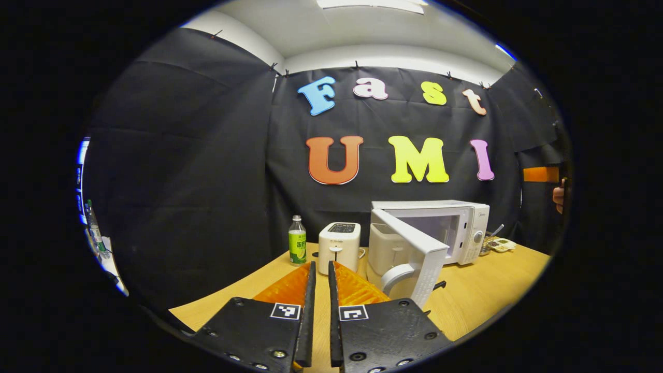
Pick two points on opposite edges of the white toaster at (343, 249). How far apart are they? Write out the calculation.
Actual size ≈ 11.9 cm
Endpoints: (318, 248), (359, 250)
Size in the image = sqrt((359 - 318)^2 + (250 - 248)^2) = 41 px
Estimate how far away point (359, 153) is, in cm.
85.5
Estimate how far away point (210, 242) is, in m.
0.59
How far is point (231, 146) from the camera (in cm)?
70.1
